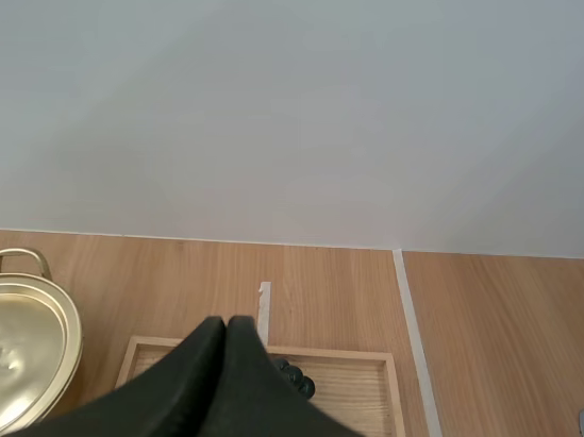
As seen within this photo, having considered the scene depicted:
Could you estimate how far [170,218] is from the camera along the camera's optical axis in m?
0.501

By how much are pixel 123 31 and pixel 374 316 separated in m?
0.376

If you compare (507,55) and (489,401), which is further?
(489,401)

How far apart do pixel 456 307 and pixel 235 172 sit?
29.6 cm

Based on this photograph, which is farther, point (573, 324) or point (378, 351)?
point (573, 324)

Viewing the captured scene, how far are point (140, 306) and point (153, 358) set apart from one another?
0.073 meters

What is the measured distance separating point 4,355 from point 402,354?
0.373 m

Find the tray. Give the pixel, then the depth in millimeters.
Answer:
(363,383), 403 millimeters

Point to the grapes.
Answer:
(296, 385)

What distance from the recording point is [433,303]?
1.580 feet

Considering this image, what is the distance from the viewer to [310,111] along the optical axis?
389 millimetres

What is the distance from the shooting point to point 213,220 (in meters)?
0.502

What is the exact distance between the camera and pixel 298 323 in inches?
17.86

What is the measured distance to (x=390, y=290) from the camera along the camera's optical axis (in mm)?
492

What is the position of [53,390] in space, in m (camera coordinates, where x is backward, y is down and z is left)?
(-0.317, 0.138, 0.190)

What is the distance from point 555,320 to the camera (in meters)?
0.475

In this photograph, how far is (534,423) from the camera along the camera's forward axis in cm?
39.4

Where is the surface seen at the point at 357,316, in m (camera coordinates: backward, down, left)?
(-0.465, 0.110, -0.074)

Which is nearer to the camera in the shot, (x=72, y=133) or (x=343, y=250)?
(x=72, y=133)
